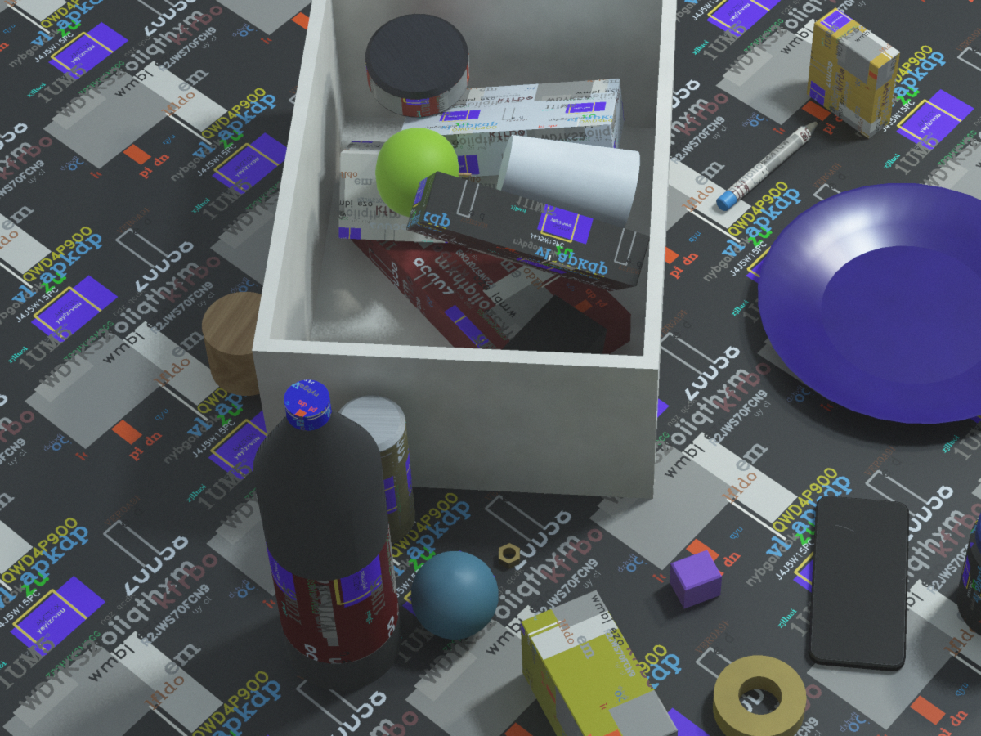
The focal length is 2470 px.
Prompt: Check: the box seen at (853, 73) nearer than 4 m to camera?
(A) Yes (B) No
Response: A

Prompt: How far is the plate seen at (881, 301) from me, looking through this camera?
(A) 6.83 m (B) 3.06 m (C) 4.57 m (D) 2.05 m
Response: D

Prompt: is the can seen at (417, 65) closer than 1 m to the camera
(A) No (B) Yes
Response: A

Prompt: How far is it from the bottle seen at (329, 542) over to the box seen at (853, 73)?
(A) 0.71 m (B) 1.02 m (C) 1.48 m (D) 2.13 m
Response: A

